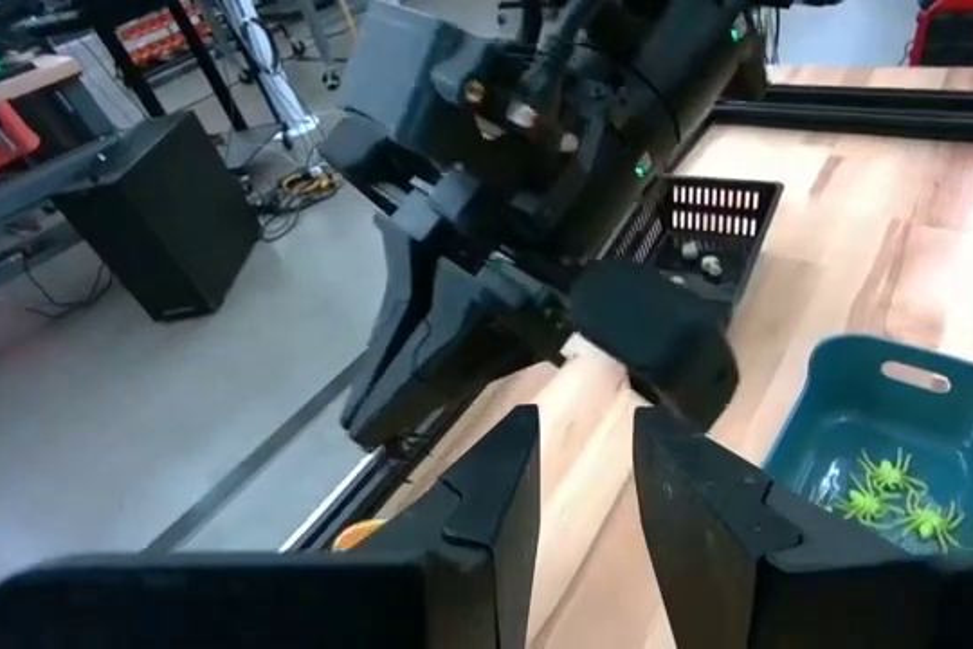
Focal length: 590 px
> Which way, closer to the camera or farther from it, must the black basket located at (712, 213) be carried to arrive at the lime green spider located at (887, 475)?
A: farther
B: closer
B
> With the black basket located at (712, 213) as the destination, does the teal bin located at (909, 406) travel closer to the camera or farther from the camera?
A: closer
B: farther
B
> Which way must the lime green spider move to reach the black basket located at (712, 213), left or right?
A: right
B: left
B
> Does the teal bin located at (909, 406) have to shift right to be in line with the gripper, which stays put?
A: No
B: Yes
A
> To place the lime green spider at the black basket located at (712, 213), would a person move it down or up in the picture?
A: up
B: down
A
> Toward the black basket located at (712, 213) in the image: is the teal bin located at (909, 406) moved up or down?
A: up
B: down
A
